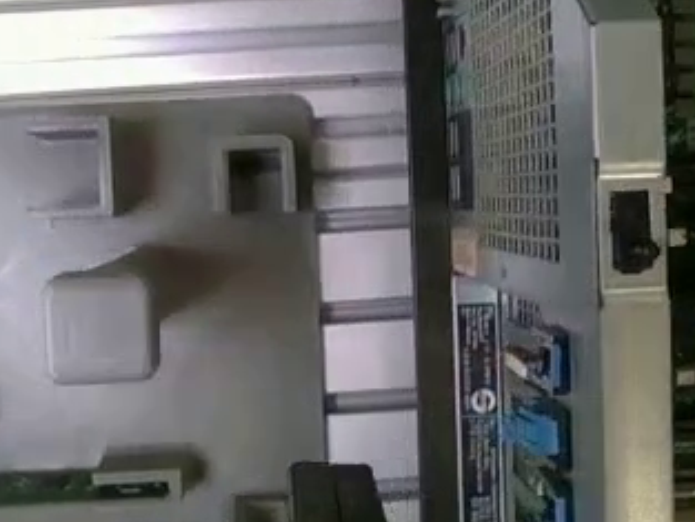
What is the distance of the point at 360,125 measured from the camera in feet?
1.232

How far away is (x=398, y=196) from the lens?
1.245 feet

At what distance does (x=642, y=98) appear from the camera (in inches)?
8.34

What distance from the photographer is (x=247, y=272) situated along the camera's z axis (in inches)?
14.45

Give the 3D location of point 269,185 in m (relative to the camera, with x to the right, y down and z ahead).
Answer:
(-0.032, -0.030, 0.349)

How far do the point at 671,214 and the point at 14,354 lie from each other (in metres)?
0.276

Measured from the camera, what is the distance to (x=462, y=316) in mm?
368

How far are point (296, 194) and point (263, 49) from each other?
0.209ft

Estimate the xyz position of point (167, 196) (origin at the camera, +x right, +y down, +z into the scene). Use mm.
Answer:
(-75, -27, 360)

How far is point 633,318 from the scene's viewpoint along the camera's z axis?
0.707 feet

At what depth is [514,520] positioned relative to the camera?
0.364m

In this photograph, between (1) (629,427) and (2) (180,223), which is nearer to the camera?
(1) (629,427)

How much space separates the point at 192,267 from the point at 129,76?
0.086 metres

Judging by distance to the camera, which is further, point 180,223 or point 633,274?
point 180,223

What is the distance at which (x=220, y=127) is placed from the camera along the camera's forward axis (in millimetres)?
361

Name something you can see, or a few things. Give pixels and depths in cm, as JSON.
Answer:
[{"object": "ram", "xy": [3, 485], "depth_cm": 34.9}]

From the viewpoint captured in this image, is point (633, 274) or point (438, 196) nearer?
point (633, 274)

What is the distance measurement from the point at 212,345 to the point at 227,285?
0.026 meters
